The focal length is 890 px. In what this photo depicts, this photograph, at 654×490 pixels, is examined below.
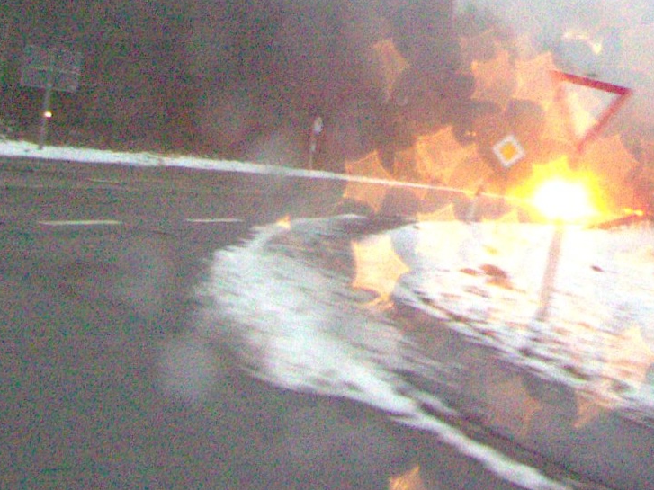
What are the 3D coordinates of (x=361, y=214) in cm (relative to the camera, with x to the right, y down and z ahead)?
(78, -64, 1959)

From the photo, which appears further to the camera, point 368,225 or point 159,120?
point 159,120

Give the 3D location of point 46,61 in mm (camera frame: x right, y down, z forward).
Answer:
(-8921, -5782, 30362)

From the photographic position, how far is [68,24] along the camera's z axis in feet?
166

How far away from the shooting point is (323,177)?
4935cm

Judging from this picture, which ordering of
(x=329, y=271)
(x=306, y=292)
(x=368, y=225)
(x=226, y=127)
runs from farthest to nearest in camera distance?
(x=226, y=127) → (x=368, y=225) → (x=329, y=271) → (x=306, y=292)

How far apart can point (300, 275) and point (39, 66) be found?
910 inches

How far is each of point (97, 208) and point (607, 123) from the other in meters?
9.36

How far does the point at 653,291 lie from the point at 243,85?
4523cm

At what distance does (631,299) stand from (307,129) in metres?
48.9

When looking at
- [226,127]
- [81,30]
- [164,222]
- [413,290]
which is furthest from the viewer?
[226,127]

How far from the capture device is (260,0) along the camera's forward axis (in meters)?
57.6

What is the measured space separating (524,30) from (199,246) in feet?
18.9

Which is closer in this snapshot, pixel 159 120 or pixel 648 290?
pixel 648 290

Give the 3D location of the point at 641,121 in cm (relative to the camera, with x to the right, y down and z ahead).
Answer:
(289, -108, 777)

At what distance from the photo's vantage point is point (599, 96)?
7828 millimetres

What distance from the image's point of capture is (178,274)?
966cm

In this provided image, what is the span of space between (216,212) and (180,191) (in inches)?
198

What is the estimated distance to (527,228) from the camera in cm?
2419

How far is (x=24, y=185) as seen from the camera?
1735cm

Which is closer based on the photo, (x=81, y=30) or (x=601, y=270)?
(x=601, y=270)

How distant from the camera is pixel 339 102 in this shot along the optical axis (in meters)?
63.9

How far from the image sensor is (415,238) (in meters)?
15.7
